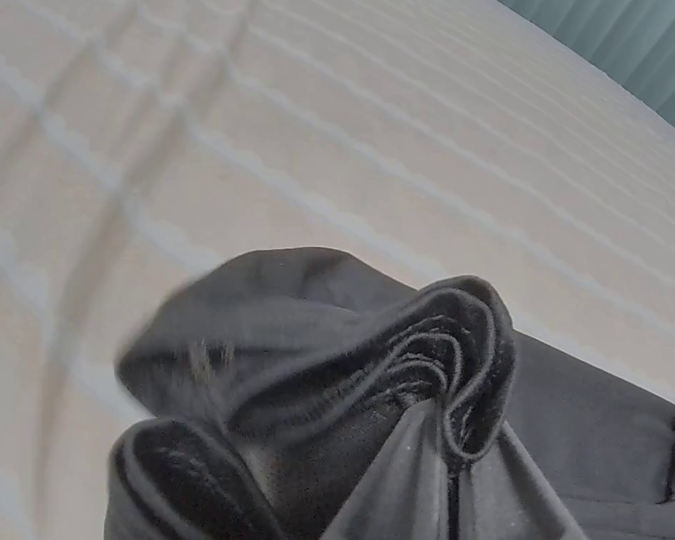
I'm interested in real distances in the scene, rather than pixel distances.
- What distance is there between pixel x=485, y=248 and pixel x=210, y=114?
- 22.6 cm.
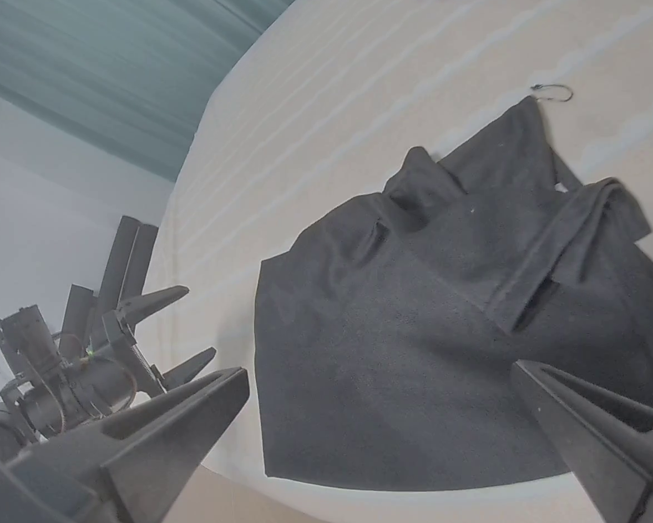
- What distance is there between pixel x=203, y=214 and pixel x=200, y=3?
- 135.2 cm.
